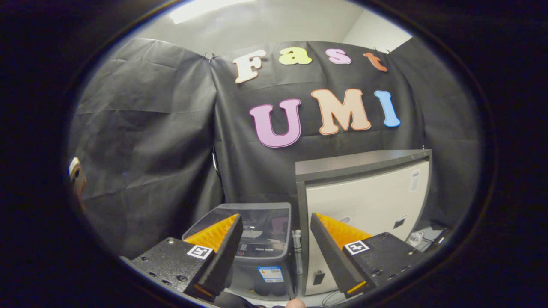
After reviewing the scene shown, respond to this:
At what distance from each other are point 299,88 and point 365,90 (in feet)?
1.337

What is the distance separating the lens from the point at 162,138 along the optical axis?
1.528ft

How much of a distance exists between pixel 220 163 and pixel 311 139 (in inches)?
20.43

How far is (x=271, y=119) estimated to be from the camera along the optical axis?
0.721 m

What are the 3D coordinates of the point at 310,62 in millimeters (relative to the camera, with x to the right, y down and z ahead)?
(208, -697, 652)

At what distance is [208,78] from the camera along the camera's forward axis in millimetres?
730

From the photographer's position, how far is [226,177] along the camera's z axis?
29.51 inches

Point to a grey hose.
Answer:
(297, 250)

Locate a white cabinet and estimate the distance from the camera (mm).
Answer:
(368,201), 227 mm

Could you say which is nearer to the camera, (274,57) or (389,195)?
(389,195)

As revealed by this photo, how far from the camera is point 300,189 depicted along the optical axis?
243mm

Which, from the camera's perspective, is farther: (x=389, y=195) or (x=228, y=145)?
(x=228, y=145)

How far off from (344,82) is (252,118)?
598mm

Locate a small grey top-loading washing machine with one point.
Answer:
[257,248]

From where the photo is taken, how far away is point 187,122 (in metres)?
0.596

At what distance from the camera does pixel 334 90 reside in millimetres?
650

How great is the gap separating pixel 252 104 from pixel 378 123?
739 millimetres

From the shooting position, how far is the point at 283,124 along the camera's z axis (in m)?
0.712

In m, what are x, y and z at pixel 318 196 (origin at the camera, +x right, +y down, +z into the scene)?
(0.074, 0.076, 0.237)

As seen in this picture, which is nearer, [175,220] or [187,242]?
[187,242]
